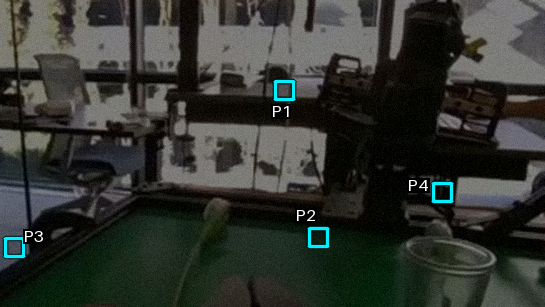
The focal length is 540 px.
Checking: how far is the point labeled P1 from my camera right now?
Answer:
The point labeled P1 lies at roughly 1191 mm from the camera.
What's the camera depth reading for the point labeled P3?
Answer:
In this image, the depth of the point labeled P3 is roughly 2706 mm.
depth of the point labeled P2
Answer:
The point labeled P2 lies at roughly 721 mm from the camera.
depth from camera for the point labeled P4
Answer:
The depth of the point labeled P4 is 778 mm.
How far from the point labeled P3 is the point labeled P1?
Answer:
Measured in 3D, the distance from the point labeled P1 to the point labeled P3 is 2160 mm.
